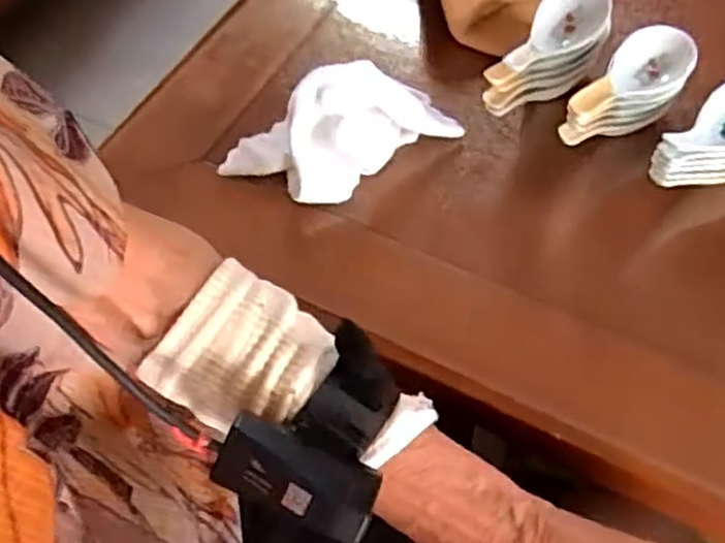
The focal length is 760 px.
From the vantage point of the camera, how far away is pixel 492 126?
0.54 meters

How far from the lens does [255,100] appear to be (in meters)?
0.57

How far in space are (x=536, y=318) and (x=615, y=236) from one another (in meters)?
0.13

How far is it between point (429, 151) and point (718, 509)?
28.8 centimetres

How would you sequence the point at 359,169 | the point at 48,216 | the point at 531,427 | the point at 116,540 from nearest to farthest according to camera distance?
1. the point at 48,216
2. the point at 116,540
3. the point at 531,427
4. the point at 359,169

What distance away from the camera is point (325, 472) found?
321 millimetres

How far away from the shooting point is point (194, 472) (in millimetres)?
452

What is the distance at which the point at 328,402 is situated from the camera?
351 mm

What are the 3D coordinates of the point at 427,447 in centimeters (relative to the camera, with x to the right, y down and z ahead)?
(3.1, 8.4, 36.0)

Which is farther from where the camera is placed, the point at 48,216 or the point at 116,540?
the point at 116,540

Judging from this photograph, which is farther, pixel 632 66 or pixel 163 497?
pixel 632 66

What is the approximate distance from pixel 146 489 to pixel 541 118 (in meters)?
0.37

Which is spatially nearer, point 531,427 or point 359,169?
point 531,427

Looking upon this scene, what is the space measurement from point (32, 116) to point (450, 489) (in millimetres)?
248

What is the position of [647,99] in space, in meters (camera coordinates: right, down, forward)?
(0.189, -0.114, 0.503)

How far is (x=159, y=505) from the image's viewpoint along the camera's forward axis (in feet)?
1.30

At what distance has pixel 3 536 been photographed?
11.56 inches

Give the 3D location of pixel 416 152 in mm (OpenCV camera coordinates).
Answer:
(39, -85, 537)

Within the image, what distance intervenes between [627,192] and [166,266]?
1.186 feet

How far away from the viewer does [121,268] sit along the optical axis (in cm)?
33.6

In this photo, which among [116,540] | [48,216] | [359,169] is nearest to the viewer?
[48,216]

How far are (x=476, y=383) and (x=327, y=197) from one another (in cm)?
15.5

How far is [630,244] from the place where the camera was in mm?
552
